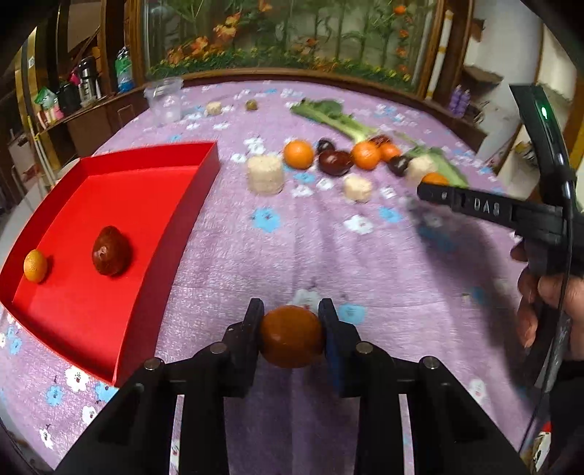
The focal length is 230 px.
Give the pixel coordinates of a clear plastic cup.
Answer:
(164, 102)

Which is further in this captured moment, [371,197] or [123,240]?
[371,197]

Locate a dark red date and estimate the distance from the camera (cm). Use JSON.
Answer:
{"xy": [110, 254], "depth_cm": 12.2}

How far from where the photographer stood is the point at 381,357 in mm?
69

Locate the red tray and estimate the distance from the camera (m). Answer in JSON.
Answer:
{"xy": [146, 234], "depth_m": 0.167}

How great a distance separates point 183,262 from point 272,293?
0.236ft

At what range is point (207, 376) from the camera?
0.203 ft

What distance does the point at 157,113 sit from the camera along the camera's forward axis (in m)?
0.307

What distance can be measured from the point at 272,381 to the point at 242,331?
45 mm

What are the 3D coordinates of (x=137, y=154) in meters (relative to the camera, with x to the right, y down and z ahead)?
(-0.192, -0.113, 0.213)

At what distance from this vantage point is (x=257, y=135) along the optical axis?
0.300 meters

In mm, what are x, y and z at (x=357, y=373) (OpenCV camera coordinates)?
(24, 46, 69)

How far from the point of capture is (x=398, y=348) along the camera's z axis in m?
0.127

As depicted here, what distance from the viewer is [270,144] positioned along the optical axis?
0.920 feet

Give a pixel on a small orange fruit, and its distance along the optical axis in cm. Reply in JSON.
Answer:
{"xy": [292, 336], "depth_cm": 9.4}

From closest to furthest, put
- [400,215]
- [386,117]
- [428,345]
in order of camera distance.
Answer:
[428,345]
[400,215]
[386,117]

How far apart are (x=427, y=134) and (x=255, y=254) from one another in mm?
539

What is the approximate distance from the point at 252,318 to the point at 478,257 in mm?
246

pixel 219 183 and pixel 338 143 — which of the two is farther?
pixel 338 143

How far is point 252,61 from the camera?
95.3 cm

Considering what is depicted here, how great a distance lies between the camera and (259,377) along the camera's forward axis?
0.363 feet
